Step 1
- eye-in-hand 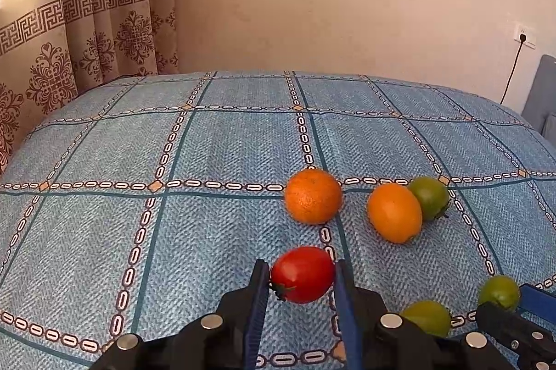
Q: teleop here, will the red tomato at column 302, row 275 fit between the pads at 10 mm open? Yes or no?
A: no
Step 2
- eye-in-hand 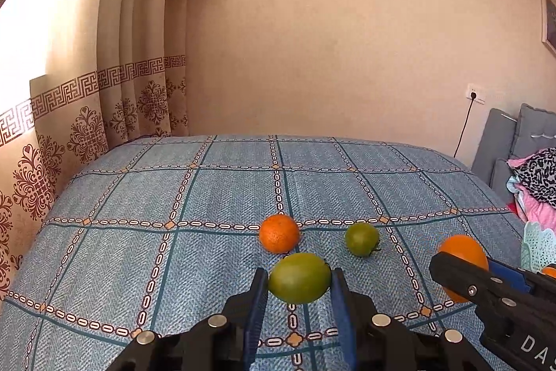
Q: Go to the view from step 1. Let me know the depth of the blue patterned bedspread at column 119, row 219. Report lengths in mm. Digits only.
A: 173
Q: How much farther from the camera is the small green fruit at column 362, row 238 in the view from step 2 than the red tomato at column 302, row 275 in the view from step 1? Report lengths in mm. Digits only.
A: 124
